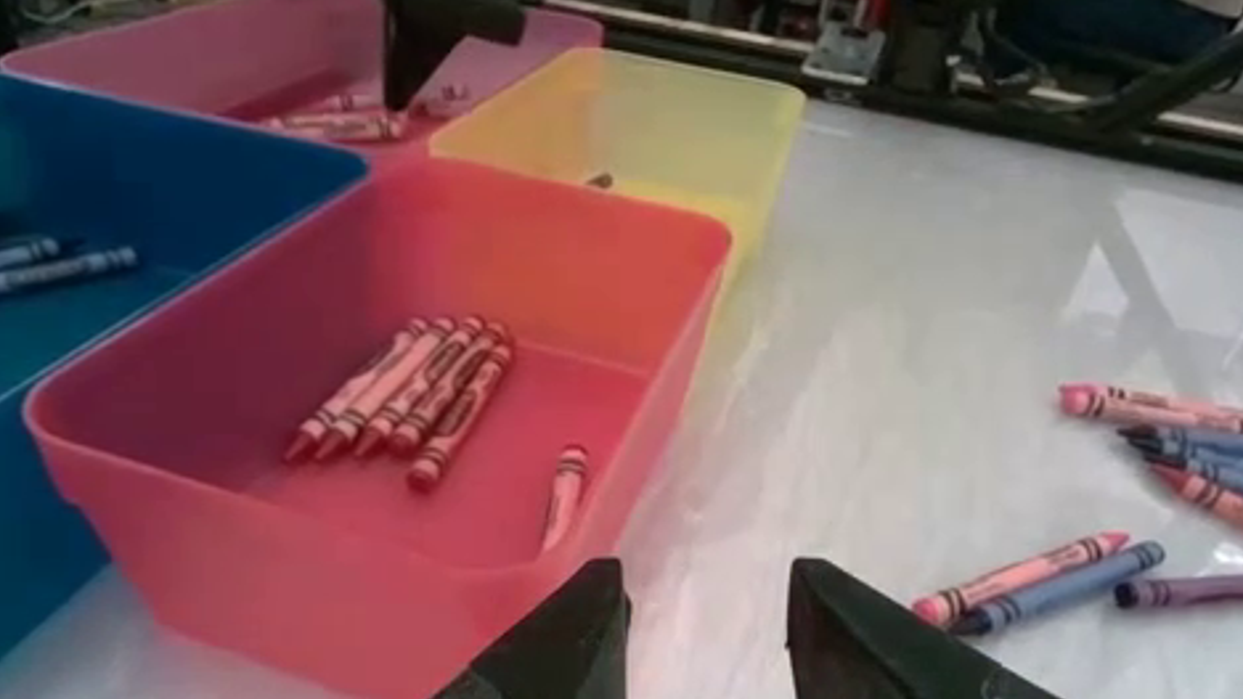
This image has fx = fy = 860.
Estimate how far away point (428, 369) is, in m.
0.309
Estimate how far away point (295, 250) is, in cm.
26.3
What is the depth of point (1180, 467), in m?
0.320
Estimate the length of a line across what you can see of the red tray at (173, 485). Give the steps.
Actual size ≈ 20.2 cm
Opposite edges: (151, 603), (659, 203)
Apparent size = √((659 - 151)² + (603 - 203)²) = 647 px
